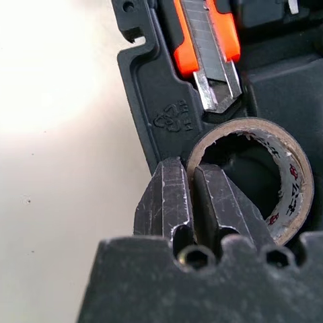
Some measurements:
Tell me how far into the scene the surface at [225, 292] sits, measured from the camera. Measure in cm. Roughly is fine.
Roughly 4 centimeters
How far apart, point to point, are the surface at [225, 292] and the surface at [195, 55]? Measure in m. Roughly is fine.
Roughly 0.10 meters
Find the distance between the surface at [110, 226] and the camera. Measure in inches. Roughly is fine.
Roughly 5 inches
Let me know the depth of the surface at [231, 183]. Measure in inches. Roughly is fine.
Roughly 3 inches
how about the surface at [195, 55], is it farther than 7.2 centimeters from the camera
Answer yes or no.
Yes
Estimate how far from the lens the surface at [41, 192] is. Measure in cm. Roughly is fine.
Roughly 14 centimeters
